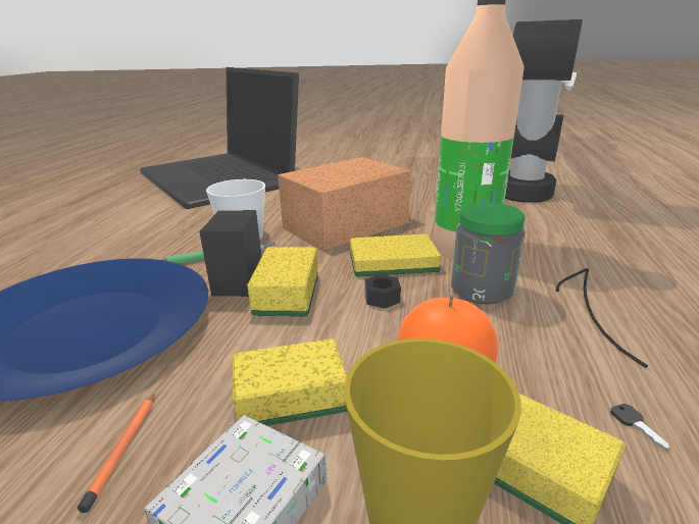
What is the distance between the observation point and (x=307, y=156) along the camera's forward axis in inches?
45.91

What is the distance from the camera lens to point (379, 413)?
27.6cm

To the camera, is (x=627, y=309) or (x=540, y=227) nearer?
(x=627, y=309)

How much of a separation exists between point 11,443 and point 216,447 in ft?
0.576

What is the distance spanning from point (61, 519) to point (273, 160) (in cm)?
78.6

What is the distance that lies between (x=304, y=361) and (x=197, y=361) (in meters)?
0.122

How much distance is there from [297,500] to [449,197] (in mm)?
417

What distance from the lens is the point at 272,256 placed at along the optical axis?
54.1cm

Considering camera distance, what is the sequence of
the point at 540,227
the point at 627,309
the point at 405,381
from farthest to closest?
the point at 540,227, the point at 627,309, the point at 405,381

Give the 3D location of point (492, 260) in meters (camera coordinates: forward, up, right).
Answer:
(0.480, 0.001, 0.150)

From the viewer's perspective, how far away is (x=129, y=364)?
393mm

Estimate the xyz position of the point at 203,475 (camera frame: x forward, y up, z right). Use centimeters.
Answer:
(28.1, -13.5, -9.2)

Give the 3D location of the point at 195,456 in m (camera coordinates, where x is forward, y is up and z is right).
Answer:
(0.328, -0.143, -0.114)

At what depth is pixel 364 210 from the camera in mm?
667

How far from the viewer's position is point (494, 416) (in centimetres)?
24.9

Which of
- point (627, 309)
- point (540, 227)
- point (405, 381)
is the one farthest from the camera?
point (540, 227)

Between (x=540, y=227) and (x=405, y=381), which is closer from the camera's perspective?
(x=405, y=381)

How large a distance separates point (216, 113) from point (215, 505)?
6.067ft

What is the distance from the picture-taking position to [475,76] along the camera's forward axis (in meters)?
0.513

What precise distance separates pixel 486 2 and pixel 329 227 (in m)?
0.321

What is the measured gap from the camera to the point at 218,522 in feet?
0.830

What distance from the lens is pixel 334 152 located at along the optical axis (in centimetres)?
120.0
